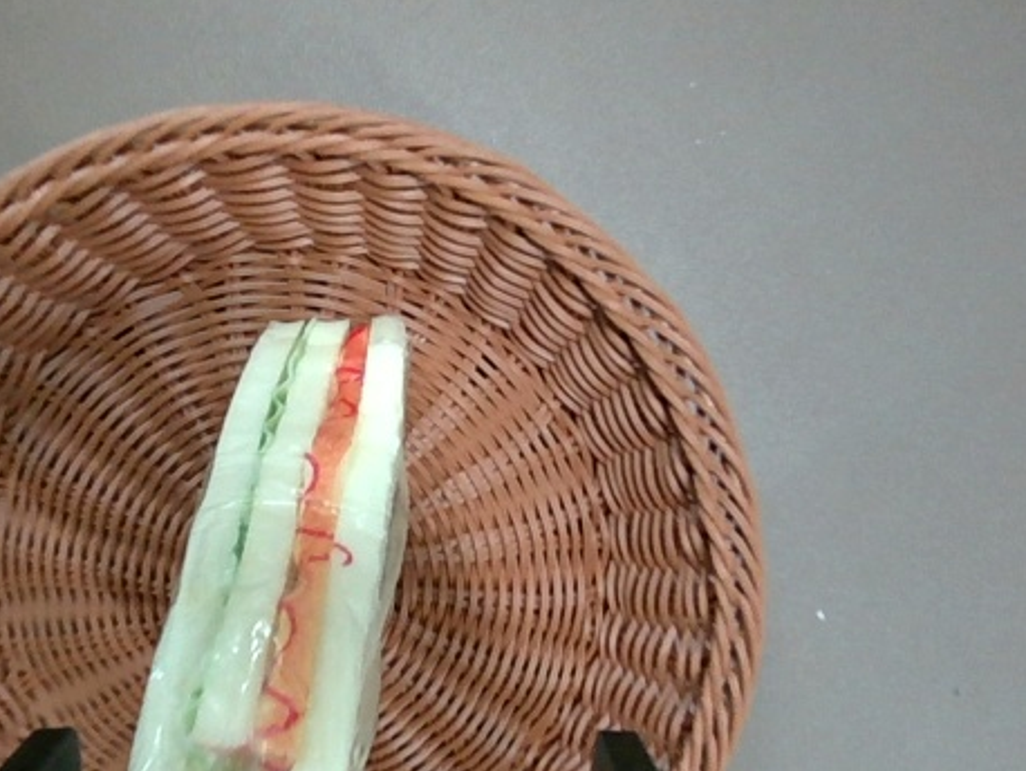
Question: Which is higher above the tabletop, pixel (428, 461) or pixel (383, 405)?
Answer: pixel (383, 405)

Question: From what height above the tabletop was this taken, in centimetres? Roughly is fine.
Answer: approx. 31 cm

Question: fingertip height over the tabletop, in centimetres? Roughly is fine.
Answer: approx. 15 cm

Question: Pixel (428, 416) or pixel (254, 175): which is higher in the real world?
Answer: pixel (254, 175)

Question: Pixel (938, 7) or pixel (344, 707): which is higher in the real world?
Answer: pixel (344, 707)

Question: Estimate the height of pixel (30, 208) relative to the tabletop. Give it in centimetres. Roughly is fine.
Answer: approx. 5 cm

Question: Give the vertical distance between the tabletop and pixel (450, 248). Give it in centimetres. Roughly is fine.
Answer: approx. 3 cm

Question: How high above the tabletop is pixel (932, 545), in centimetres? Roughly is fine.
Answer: approx. 0 cm

